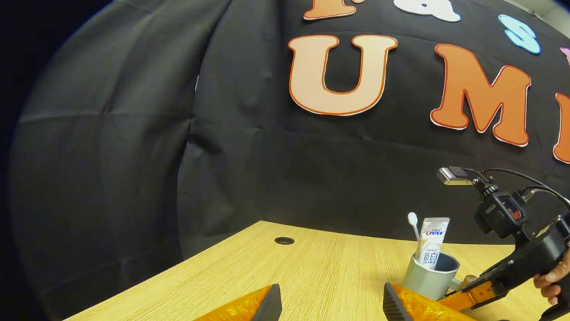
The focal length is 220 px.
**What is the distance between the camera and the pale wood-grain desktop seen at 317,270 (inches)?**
The depth is 16.2 in.

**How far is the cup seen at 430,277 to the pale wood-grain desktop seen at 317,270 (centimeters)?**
Around 24.9 cm.

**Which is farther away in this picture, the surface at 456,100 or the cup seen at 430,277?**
the surface at 456,100

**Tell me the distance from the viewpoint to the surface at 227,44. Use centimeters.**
Roughly 64.7 cm from the viewpoint.

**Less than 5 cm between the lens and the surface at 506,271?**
Nope.

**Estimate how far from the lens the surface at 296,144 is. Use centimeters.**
69.7 cm or so.

